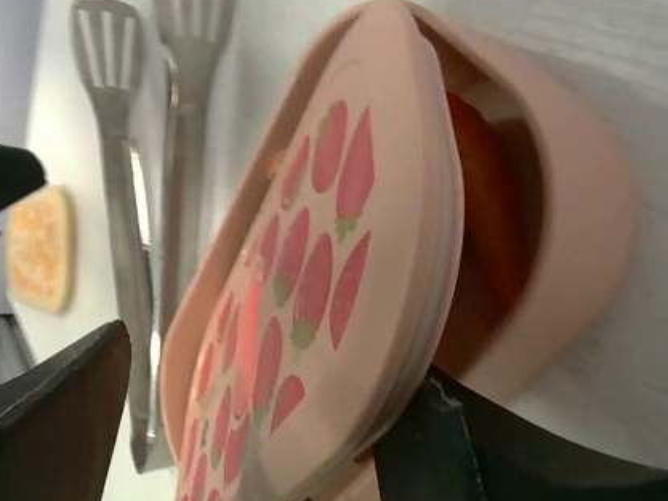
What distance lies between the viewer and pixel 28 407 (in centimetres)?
8.8

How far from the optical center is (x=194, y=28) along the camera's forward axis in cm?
28.3

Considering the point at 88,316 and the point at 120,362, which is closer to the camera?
the point at 120,362

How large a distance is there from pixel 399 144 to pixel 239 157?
0.184 metres

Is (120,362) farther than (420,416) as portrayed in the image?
Yes

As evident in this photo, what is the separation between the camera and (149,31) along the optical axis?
0.368 meters

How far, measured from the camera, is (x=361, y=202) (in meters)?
0.126

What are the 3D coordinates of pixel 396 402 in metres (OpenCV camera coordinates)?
(0.010, 0.026, 0.107)

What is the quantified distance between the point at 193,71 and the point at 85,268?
226 mm

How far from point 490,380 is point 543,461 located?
0.075 metres

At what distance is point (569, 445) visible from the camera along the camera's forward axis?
84 millimetres

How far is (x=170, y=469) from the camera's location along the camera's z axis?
0.339 m

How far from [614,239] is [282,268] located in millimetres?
77

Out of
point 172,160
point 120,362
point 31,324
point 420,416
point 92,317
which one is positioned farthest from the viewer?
point 31,324

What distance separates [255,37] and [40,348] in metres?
0.391

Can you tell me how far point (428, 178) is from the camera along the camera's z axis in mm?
107

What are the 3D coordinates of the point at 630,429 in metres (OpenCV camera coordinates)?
(0.071, 0.043, 0.156)

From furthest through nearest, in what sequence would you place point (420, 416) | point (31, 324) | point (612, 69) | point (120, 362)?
point (31, 324)
point (612, 69)
point (120, 362)
point (420, 416)

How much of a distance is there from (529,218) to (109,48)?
0.960 feet

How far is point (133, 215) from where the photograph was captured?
34.9 centimetres

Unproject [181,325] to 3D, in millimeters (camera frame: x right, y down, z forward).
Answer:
(-57, 28, 230)

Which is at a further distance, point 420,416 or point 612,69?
point 612,69

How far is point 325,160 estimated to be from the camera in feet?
0.494
